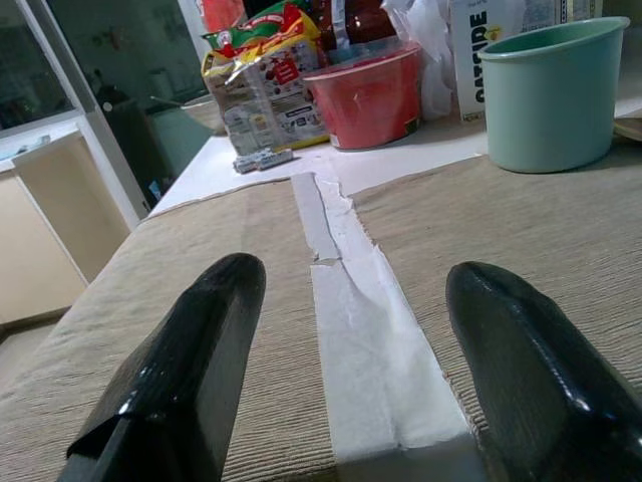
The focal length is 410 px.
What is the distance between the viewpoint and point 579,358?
0.06 meters

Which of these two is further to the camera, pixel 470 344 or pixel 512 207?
pixel 512 207

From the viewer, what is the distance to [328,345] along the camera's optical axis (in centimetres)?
17.5

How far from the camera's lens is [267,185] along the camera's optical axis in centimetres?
39.6

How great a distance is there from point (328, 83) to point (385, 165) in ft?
0.34

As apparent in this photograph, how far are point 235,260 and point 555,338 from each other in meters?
0.07

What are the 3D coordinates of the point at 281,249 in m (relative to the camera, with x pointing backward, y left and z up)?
(-0.269, 0.030, -0.006)

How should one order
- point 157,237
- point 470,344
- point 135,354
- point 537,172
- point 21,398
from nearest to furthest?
point 135,354 → point 470,344 → point 21,398 → point 537,172 → point 157,237

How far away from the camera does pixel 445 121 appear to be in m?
0.42

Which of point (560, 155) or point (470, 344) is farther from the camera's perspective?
point (560, 155)

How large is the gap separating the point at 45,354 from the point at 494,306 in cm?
24.7

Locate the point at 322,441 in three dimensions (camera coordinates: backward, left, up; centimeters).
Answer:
(-13.4, 0.1, -6.7)

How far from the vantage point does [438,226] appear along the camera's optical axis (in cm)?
24.0

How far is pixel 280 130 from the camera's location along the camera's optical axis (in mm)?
487

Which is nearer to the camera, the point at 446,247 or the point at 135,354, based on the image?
the point at 135,354

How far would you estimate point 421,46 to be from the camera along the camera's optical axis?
37.5 cm

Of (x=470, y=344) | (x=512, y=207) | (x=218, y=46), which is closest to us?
(x=470, y=344)

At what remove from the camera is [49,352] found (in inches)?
8.89

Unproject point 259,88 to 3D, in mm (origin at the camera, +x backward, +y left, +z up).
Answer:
(-465, 78, 176)

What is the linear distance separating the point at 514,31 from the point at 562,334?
37.9 centimetres

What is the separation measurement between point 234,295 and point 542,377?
5.7 centimetres

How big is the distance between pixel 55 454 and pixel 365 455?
0.408 feet

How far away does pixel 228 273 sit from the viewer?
8.8cm
